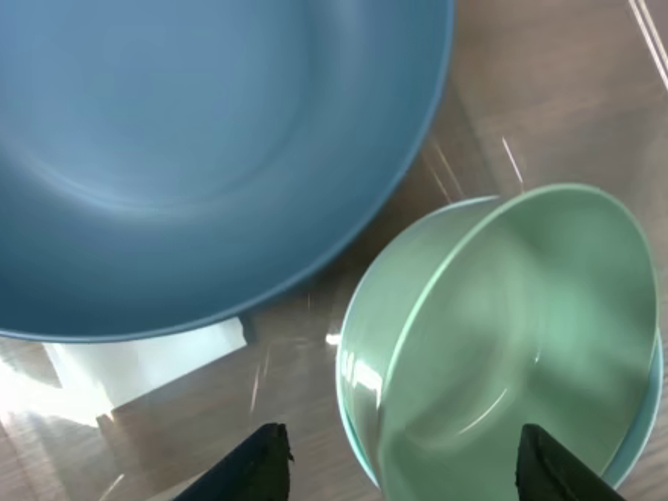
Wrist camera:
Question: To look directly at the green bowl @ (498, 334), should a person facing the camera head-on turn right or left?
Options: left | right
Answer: left

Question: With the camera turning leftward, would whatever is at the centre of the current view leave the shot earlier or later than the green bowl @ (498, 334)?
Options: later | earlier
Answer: later

